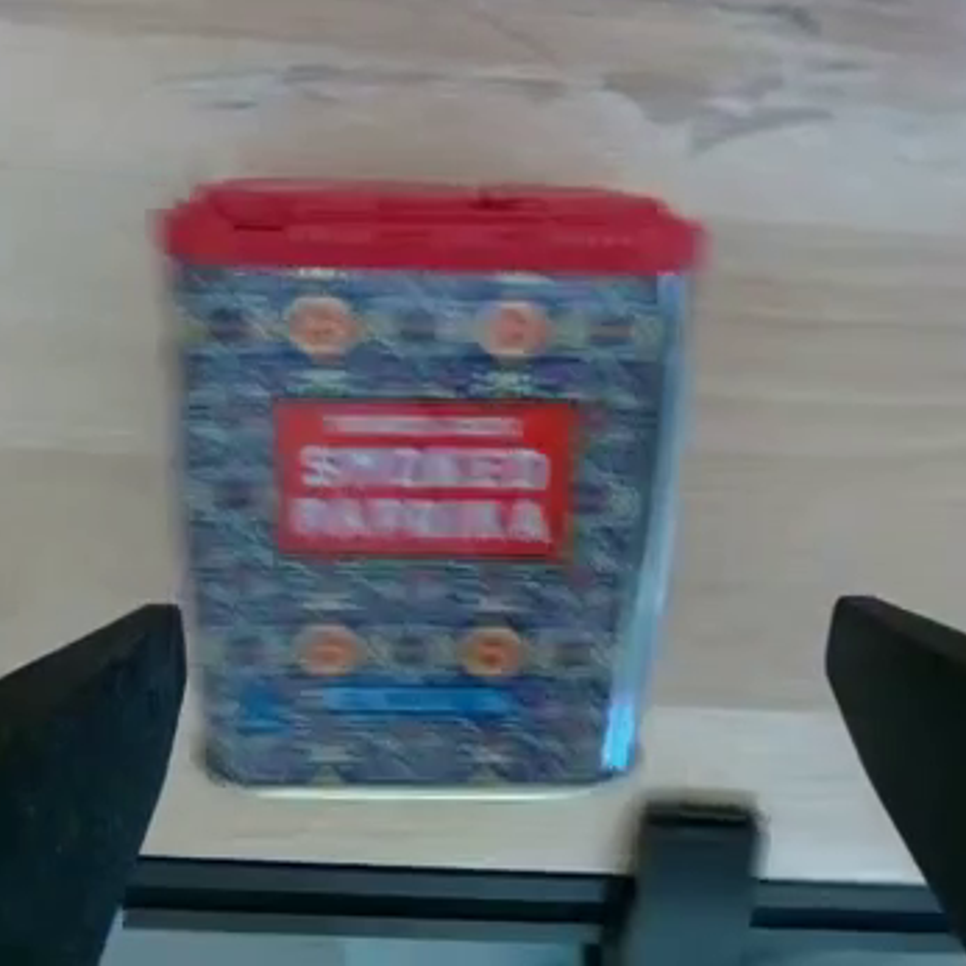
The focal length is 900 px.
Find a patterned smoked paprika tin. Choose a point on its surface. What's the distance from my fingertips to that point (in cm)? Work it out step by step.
Where the fingertips would meet: pixel (503, 631), depth ≈ 11.0 cm
Patterned smoked paprika tin: pixel (432, 327), depth ≈ 10.6 cm
Ahead = object depth - fingertip depth = 10.6 - 11.0 = -0.4 cm
Right of the fingertips ≈ -0.9 cm
Down from the fingertips ≈ -3.6 cm
Straight-line distance = √(ahead² + right² + down²) = √((-0.4)² + (-0.9)² + (-3.6)²) = 3.7 cm
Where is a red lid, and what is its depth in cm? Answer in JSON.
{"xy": [254, 224], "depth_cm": 10.3}
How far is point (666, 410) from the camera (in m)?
0.111
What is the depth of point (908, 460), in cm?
16.1
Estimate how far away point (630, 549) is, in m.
0.117
